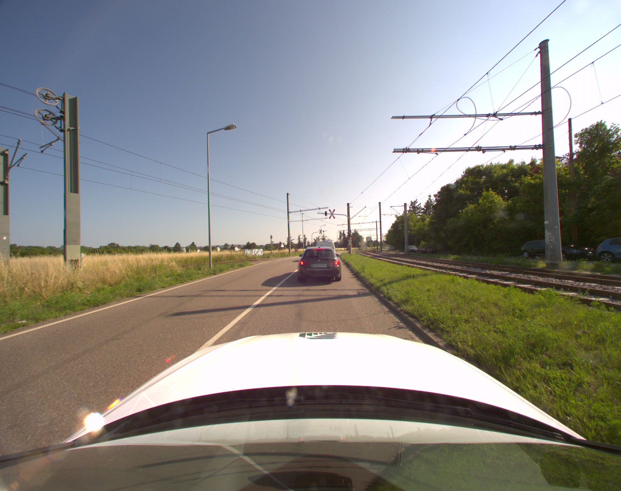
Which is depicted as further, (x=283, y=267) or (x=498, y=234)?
(x=498, y=234)

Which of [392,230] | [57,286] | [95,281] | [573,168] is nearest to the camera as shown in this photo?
[57,286]

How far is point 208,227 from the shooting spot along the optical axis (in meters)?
13.5

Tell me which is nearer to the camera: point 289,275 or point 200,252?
point 289,275

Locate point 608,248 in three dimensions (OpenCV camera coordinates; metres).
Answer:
(16.60, 0.27, 13.12)

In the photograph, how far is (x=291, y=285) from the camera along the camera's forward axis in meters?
8.79

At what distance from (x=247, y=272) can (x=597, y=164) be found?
2529cm

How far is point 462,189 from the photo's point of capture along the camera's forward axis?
32.6 m

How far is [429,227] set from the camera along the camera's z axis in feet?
119

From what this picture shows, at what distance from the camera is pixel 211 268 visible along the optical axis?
13.9m

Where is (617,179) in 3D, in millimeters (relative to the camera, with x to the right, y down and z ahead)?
(23597, -4975, 18119)

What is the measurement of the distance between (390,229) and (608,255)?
5349cm

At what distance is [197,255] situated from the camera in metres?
23.3

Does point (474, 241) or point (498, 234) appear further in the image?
point (474, 241)

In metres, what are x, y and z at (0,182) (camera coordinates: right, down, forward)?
(-17.50, -3.37, 12.92)

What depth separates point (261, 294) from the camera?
7.35 m

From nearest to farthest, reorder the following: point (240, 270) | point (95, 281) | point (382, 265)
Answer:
point (95, 281) < point (382, 265) < point (240, 270)

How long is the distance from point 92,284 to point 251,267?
9.41 m

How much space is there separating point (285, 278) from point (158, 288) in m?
4.79

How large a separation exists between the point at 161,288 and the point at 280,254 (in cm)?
3039

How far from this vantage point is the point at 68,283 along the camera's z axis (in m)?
7.01

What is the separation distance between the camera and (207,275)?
11827mm

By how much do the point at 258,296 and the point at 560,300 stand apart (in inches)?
264
